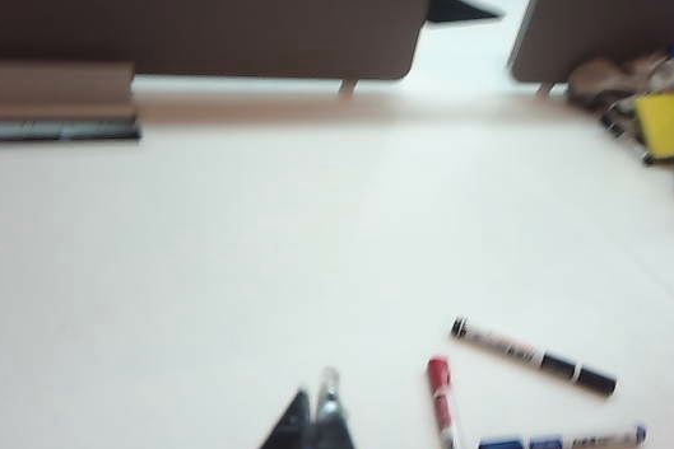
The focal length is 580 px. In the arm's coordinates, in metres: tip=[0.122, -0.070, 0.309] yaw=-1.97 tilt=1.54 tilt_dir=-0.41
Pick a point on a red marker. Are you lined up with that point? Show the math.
Red marker: pixel (445, 428)
Going straight down, the gripper lands: below the image
Offset right in the image ≈ 0.106 m
Offset up in the image ≈ 0.212 m
Image right, in the arm's axes = (cos(yaw), sin(yaw)) = (cos(-1.97), sin(-1.97)) = (-0.389, -0.921)
Image up, in the arm's axes = (-sin(yaw), cos(yaw)) = (0.921, -0.389)
Move = offset right · image right + offset up · image up = 0.106 · (-0.389, -0.921) + 0.212 · (0.921, -0.389) = (0.154, -0.180) m
New position = tip + move = (0.122, -0.070) + (0.154, -0.180) = (0.276, -0.250) m
Length of the move = √(0.154² + (-0.180)²) = 0.237 m
Lined up (within 0.02 m)? 0.237 ≥ 0.02, so no
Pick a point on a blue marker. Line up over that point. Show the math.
Blue marker: pixel (562, 444)
Going straight down, the gripper lands: below the image
Offset right in the image ≈ 0.195 m
Offset up in the image ≈ 0.210 m
Image right, in the arm's axes = (cos(yaw), sin(yaw)) = (cos(-1.97), sin(-1.97)) = (-0.389, -0.921)
Image up, in the arm's axes = (-sin(yaw), cos(yaw)) = (0.921, -0.389)
Move = offset right · image right + offset up · image up = 0.195 · (-0.389, -0.921) + 0.210 · (0.921, -0.389) = (0.118, -0.261) m
New position = tip + move = (0.122, -0.070) + (0.118, -0.261) = (0.240, -0.331) m
Length of the move = √(0.118² + (-0.261)²) = 0.286 m
Lined up before moving (within 0.02 m)? 0.286 ≥ 0.02, so no
